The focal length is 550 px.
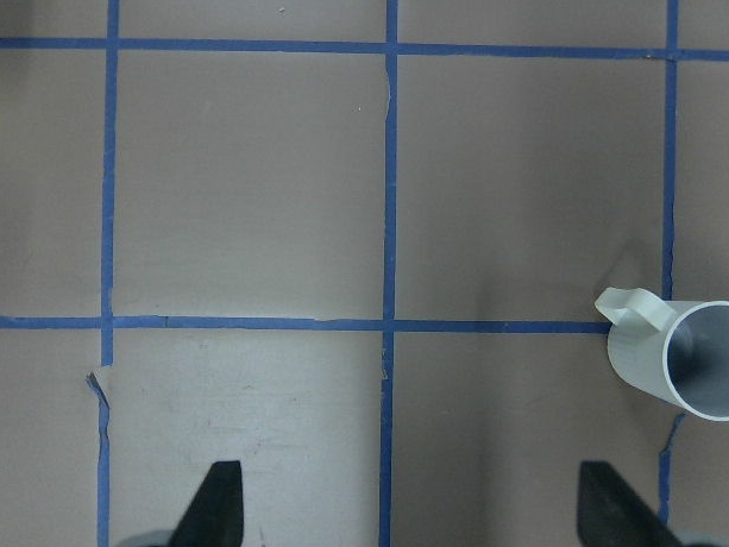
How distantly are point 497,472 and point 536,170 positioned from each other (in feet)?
0.86

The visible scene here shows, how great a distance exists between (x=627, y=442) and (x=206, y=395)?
36.4cm

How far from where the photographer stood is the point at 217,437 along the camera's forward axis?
470mm

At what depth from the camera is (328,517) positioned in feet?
1.54

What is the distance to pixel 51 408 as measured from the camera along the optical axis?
1.535ft

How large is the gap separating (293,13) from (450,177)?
0.20 m

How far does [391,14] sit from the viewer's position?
478mm

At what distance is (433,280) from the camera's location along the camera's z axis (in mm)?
474

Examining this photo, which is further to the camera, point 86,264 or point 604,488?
point 86,264

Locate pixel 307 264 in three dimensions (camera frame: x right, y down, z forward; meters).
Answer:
(-0.049, -0.008, 0.473)

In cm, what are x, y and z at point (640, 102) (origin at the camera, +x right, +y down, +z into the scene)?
(23.9, -14.8, 47.9)

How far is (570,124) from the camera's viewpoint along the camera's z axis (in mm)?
478

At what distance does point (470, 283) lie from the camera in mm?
475

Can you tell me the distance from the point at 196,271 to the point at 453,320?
224 mm

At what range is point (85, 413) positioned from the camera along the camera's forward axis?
468 mm

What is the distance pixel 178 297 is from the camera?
0.47 metres

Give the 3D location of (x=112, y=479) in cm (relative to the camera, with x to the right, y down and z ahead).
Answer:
(-21.5, 17.6, 46.8)

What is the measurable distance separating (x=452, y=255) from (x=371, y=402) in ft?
0.47

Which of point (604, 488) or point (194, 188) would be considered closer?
point (604, 488)

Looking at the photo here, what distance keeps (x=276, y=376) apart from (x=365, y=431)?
0.294 ft

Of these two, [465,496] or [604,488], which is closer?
[604,488]
